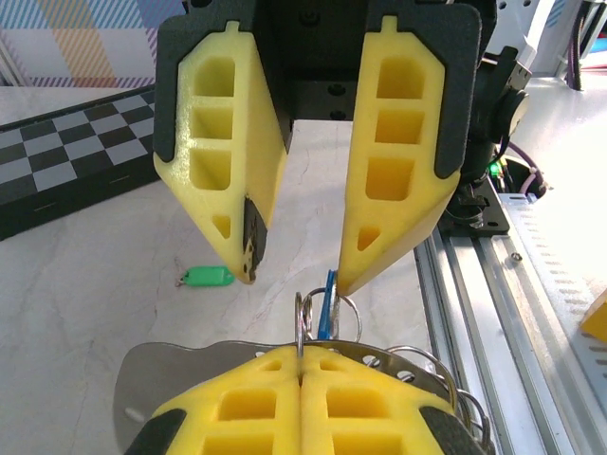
**Question:** To get the chequered board located at <64, 178> more centred, should the arm rotate the camera a bit right?
**Answer:** no

**Question:** If the green-headed key located at <207, 277> were pushed a little toward the right edge of the frame, would it get farther from the centre?
**Answer:** no

